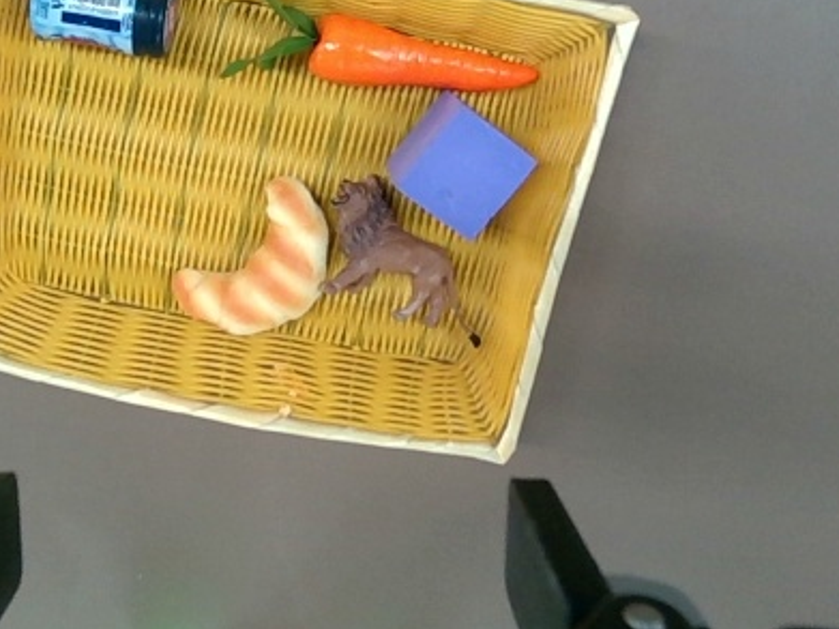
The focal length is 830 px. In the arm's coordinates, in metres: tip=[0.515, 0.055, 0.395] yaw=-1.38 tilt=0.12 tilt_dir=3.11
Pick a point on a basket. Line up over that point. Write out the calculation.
Basket: at (91, 170)
Where the gripper would land: (320, 144)
Offset right in the picture ≈ -0.153 m
Offset up in the picture ≈ -0.016 m
Picture right, in the arm's axes = (cos(yaw), sin(yaw)) = (cos(-1.38), sin(-1.38)) = (0.190, -0.982)
Picture up, in the arm's axes = (-sin(yaw), cos(yaw)) = (0.982, 0.190)
Move = offset right × picture right + offset up × picture up = -0.153 × (0.190, -0.982) + (-0.016) × (0.982, 0.190) = (-0.045, 0.147) m
Target = tip + move = (0.515, 0.055) + (-0.045, 0.147) = (0.470, 0.202) m
Length of the move = √((-0.045)² + 0.147²) = 0.154 m
Lined up before the move (within 0.02 m)? 0.154 ≥ 0.02, so no
